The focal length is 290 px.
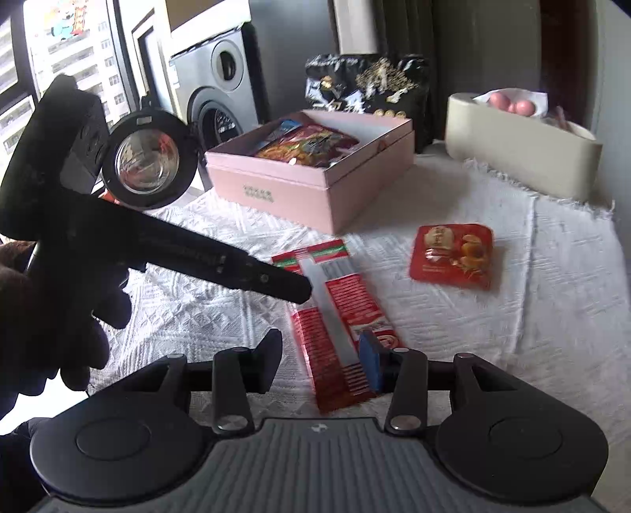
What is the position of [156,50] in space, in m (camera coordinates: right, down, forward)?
(-0.869, -1.170, 1.091)

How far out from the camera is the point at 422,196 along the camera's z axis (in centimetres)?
31.8

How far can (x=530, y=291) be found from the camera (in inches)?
7.75

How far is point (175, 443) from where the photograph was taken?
46 millimetres

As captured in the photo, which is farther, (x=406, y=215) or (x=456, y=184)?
(x=456, y=184)

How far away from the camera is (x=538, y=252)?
0.228 meters

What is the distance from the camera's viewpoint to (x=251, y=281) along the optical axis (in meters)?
0.144

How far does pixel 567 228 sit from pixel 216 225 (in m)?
0.405

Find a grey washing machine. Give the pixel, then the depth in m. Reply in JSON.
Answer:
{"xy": [221, 94], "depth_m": 0.871}

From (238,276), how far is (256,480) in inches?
4.25

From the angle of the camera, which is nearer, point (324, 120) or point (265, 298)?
point (265, 298)

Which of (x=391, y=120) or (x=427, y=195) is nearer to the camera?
(x=427, y=195)

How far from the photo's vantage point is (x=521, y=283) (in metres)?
0.205

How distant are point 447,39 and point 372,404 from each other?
0.872 m

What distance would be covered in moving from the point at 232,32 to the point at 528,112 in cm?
83.2

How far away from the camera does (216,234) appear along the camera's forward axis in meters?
0.293

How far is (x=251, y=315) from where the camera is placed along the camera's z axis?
21.0 centimetres

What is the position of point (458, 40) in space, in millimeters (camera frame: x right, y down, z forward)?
(382, -614, 551)
